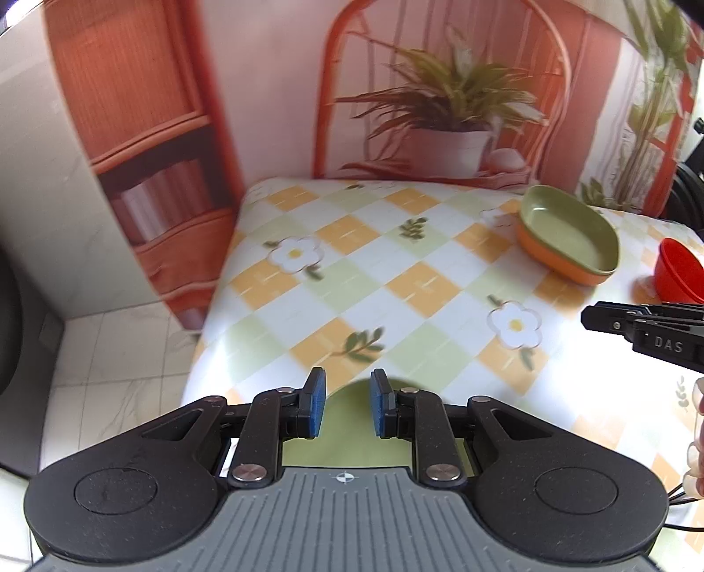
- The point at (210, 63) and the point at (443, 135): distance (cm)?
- 34.5 cm
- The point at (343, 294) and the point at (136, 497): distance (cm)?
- 28.0 cm
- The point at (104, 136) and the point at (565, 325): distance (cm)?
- 61.1 cm
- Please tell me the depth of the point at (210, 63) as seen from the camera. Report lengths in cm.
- 30.9 cm
